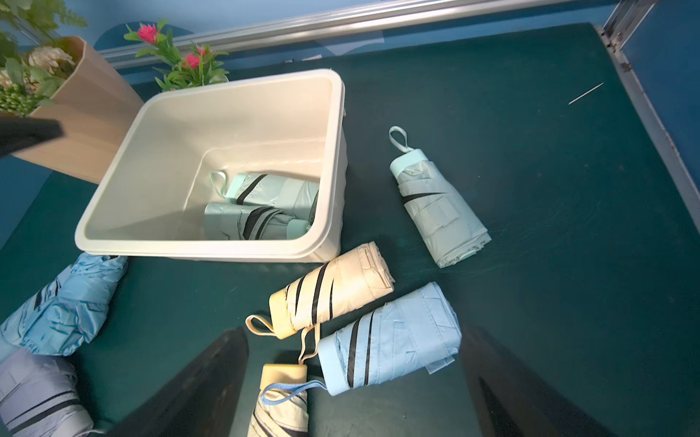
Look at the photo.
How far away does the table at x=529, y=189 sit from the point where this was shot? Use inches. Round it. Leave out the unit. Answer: 14
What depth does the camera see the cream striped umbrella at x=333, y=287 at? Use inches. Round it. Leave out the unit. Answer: 12
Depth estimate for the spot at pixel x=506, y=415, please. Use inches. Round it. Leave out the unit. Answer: 3
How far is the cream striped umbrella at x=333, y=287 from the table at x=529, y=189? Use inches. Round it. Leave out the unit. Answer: 12
